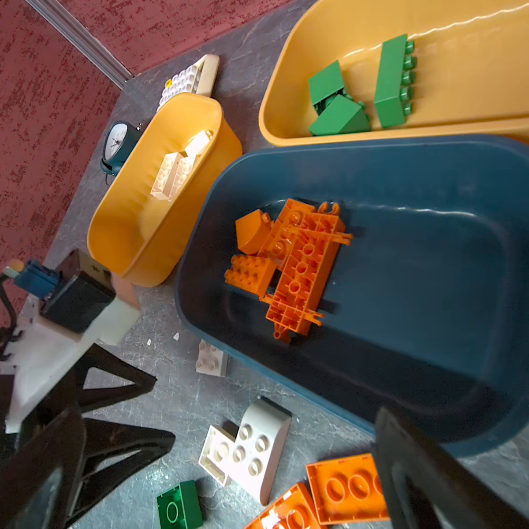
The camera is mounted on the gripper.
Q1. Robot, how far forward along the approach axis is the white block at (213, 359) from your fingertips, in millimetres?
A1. Roughly 160 millimetres.

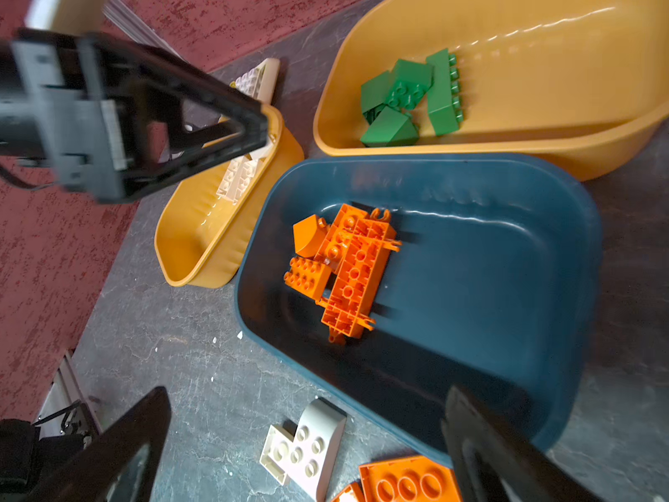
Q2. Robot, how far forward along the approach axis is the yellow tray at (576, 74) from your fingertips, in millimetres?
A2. Roughly 184 millimetres.

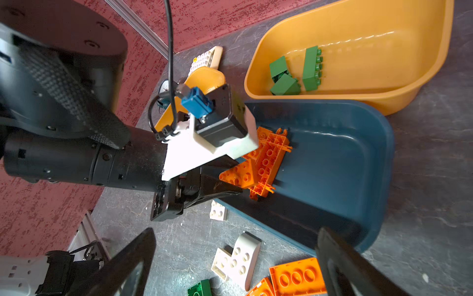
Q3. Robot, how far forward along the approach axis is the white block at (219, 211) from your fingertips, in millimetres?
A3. Roughly 158 millimetres.

